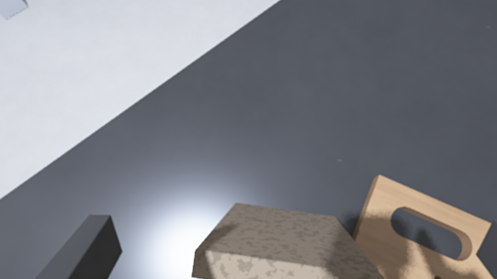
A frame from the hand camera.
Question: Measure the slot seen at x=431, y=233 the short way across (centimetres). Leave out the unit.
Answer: 2.3

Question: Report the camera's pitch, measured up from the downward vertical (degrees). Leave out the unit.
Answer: 20

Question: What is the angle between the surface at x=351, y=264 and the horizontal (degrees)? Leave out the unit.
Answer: 72

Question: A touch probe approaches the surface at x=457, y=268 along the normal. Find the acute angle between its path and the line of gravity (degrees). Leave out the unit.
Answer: 0

